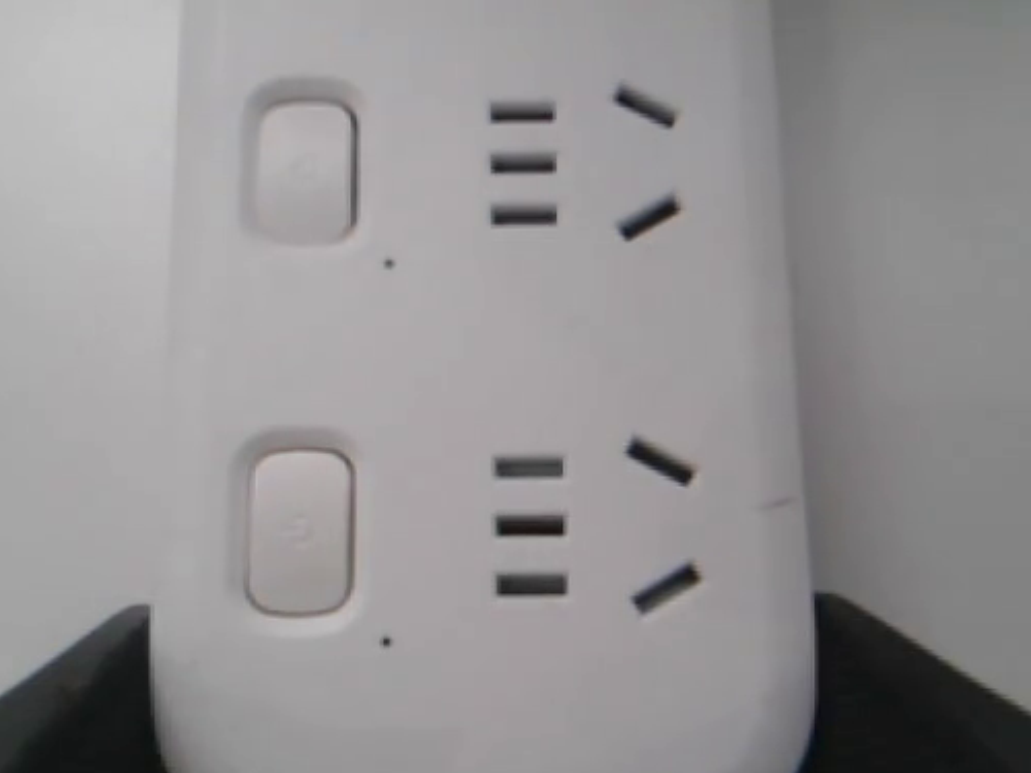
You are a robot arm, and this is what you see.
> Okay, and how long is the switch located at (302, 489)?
18mm
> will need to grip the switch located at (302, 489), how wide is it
11mm
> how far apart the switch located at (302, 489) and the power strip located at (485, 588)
23mm
